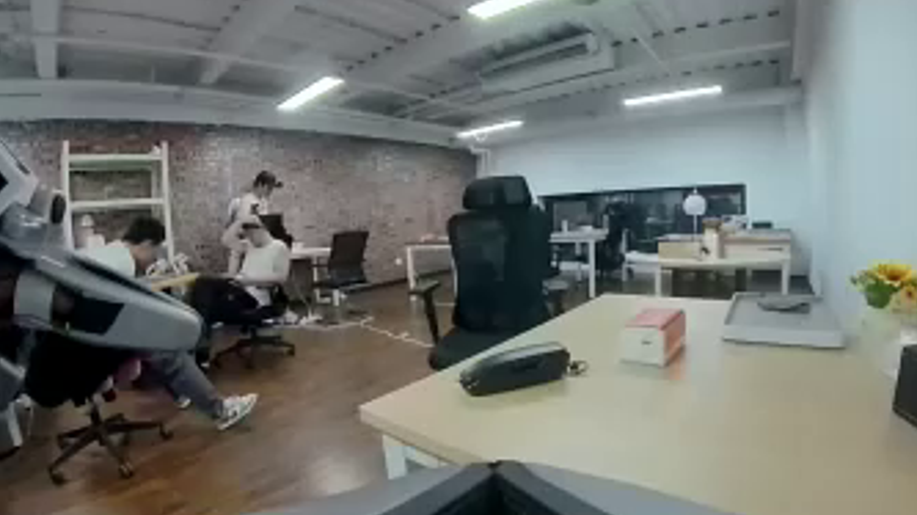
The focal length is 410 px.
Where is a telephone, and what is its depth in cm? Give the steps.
Position in the image: (519, 373)
Edge pixels: (460, 381), (571, 358)
Apparent size = sqrt((571 - 460)^2 + (381 - 358)^2) = 113 px
Physical size: about 19.1 cm
Distance = focal length * physical size / apparent size = 410 * 19.1 / 113 = 69.3 cm
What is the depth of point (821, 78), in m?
2.663
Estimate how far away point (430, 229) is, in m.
6.913
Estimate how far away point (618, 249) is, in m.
4.991
